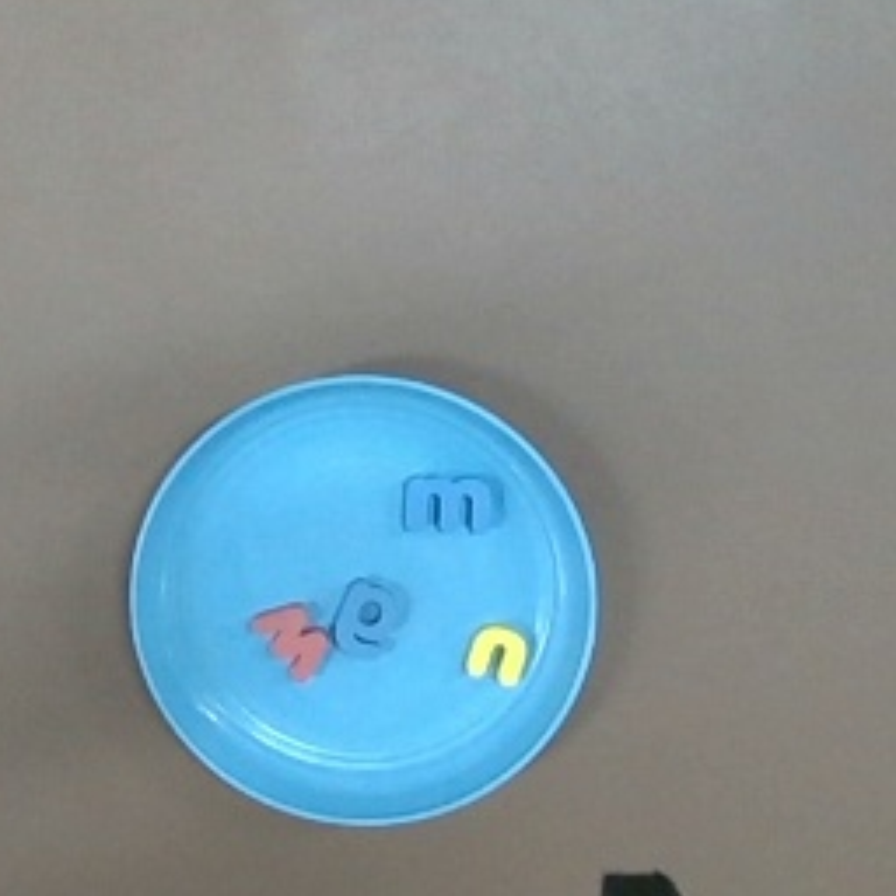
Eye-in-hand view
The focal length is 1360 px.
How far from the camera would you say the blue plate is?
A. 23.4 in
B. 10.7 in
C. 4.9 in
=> A. 23.4 in
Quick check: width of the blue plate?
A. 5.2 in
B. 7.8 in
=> B. 7.8 in
